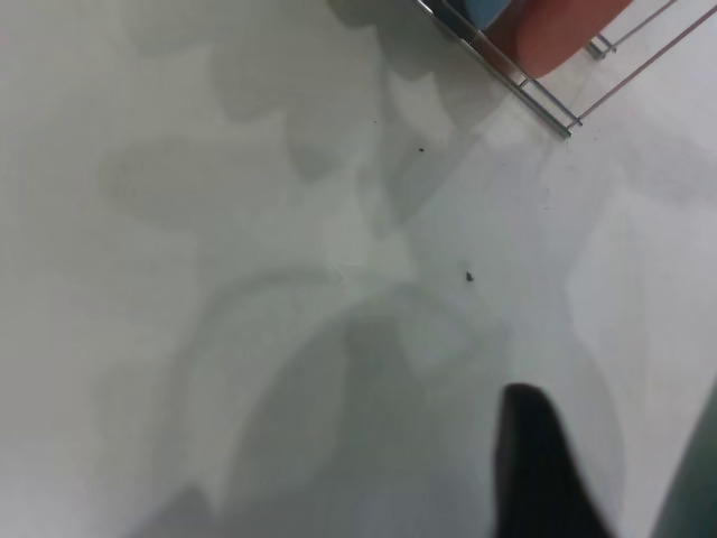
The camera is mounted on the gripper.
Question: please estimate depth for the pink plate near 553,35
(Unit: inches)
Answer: 12.6in.

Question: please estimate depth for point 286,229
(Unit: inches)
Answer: 10.3in.

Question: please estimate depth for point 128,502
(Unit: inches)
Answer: 7.9in.

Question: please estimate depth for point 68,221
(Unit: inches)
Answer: 8.7in.

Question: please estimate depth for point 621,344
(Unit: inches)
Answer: 13.4in.

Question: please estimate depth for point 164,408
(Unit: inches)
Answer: 8.5in.

